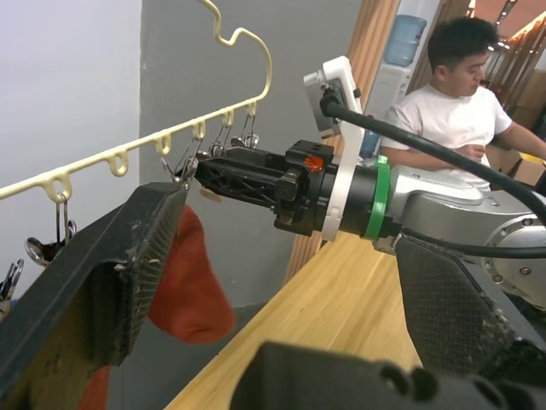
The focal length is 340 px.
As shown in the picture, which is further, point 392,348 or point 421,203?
point 392,348

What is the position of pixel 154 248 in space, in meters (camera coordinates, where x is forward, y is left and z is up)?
(0.070, 0.024, -0.009)

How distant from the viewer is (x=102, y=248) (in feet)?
0.205

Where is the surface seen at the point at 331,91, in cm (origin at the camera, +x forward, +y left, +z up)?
(18.4, -3.3, 6.2)

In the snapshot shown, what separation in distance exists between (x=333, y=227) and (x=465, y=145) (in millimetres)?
1145

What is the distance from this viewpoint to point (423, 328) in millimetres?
83

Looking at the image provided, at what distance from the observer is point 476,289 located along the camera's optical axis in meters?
0.070

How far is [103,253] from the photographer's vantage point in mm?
61

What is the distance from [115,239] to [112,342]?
0.021 m

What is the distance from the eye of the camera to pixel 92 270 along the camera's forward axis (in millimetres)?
58

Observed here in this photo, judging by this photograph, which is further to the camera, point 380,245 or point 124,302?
point 380,245

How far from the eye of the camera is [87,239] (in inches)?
2.55

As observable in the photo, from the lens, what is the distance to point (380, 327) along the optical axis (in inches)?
17.34

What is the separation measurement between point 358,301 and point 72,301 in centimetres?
47.3

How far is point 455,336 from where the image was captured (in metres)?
0.072

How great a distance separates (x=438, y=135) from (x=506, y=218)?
106.3 cm

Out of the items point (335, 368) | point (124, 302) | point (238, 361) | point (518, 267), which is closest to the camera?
point (335, 368)

